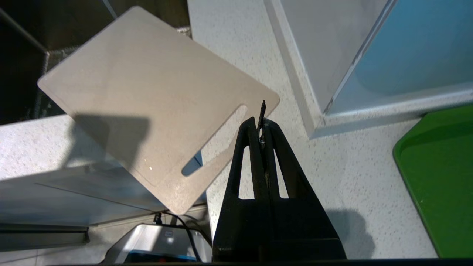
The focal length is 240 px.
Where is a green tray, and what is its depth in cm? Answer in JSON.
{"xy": [440, 166], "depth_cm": 35.5}
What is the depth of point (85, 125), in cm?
41.4
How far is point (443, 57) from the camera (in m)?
0.245
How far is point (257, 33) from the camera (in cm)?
48.1
